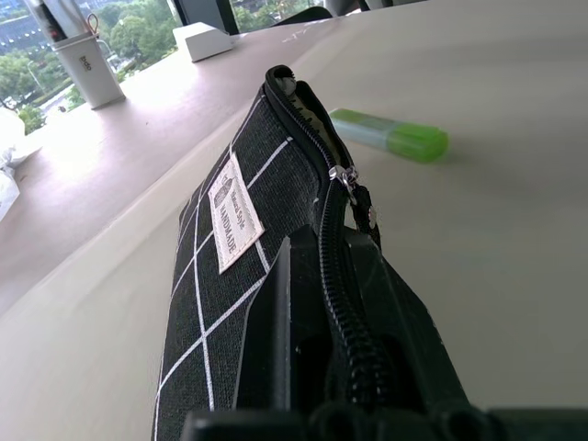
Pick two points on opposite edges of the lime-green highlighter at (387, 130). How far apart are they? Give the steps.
Real size ≈ 2.3 cm
Opposite edges: (384, 150), (390, 119)
Apparent size = √((390 − 384)² + (150 − 119)²) = 32 px
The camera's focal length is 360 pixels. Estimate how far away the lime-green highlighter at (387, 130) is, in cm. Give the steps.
Depth = focal length × real size / apparent size = 360 × 2.3 / 32 = 25.9 cm
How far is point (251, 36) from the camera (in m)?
0.704
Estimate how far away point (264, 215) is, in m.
0.134
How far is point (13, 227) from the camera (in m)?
0.303
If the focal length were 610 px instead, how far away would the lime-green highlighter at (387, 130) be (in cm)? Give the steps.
Depth = focal length × real size / apparent size = 610 × 2.3 / 32 = 43.8 cm
